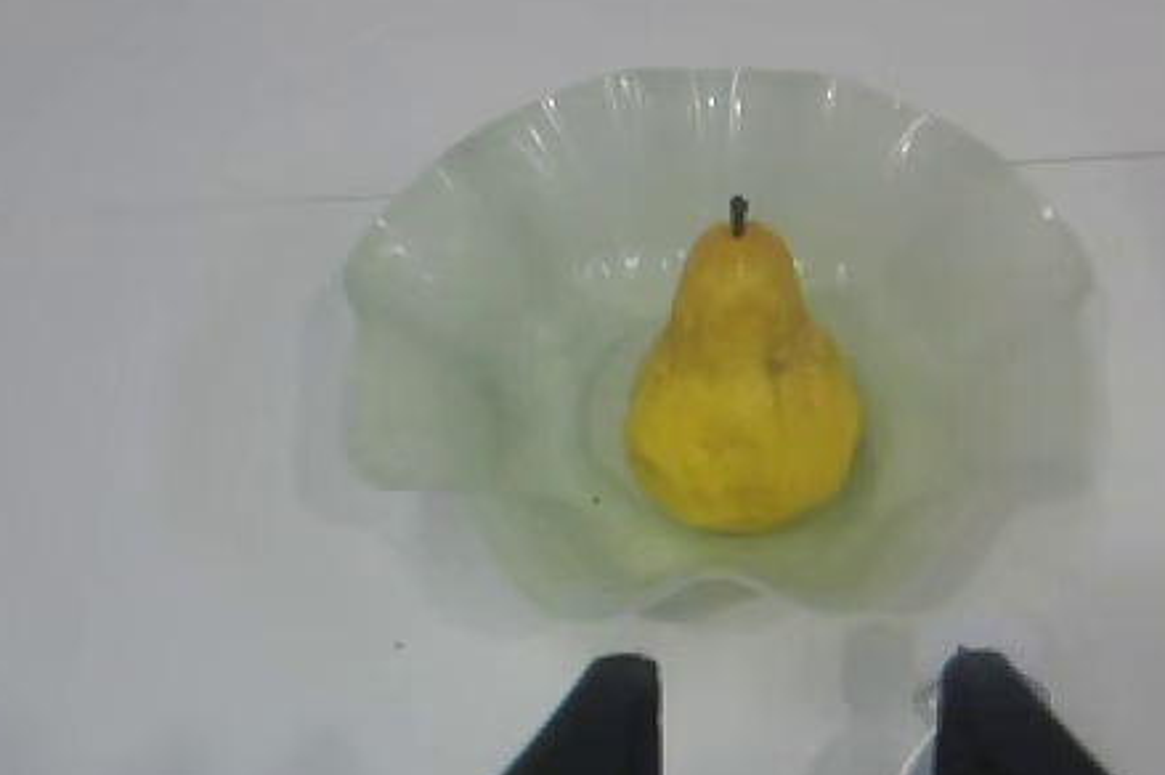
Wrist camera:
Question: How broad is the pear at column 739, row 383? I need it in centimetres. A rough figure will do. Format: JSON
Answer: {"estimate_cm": 6}

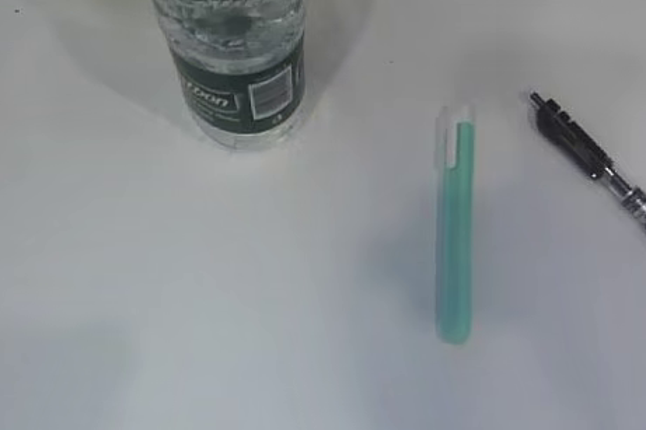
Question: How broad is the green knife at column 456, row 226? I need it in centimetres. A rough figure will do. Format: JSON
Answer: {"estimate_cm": 2}

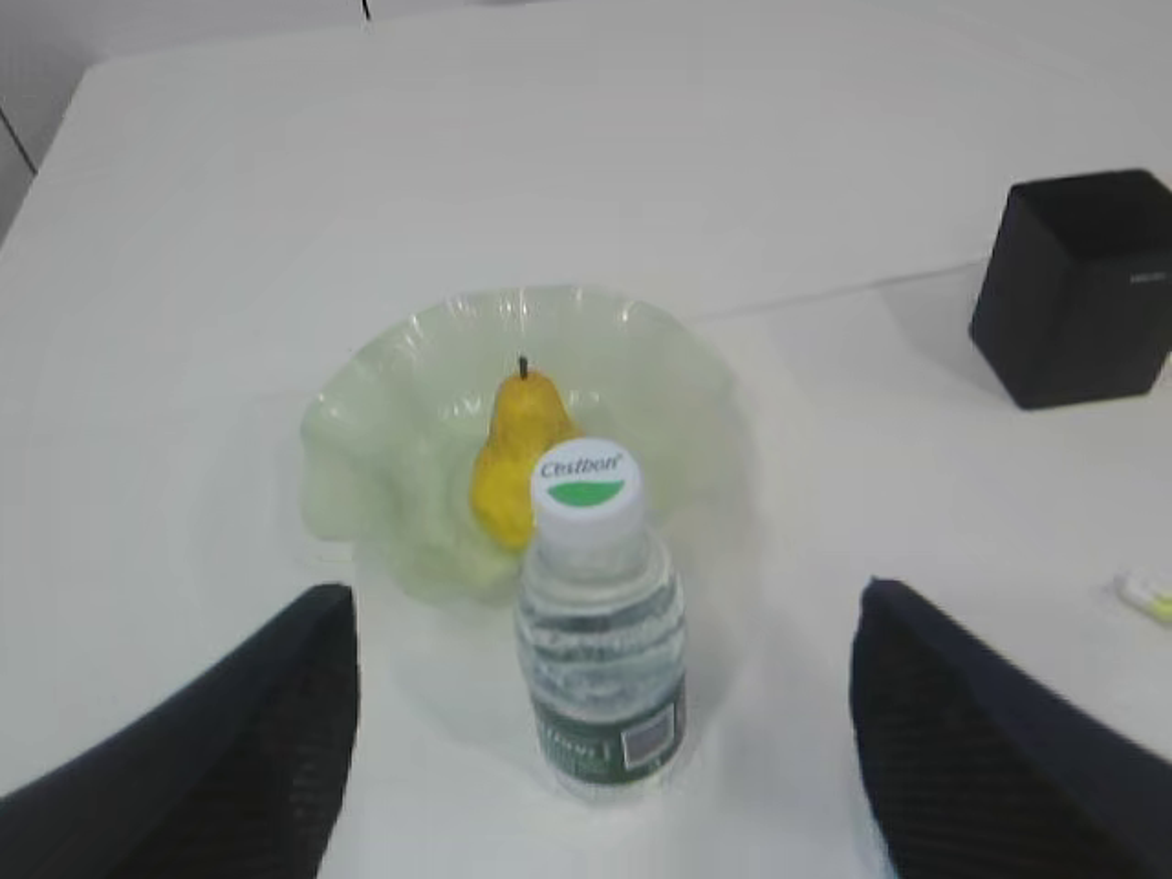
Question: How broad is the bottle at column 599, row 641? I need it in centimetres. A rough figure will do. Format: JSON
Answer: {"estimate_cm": 5}

